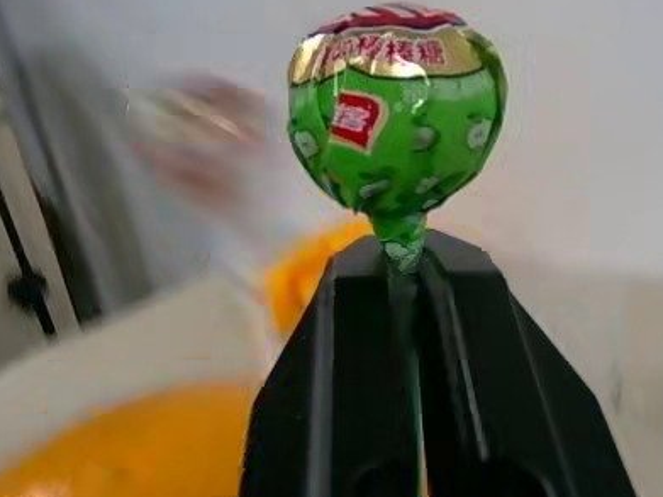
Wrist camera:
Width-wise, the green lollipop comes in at 2.9 cm.
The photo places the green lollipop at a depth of 7.8 cm.
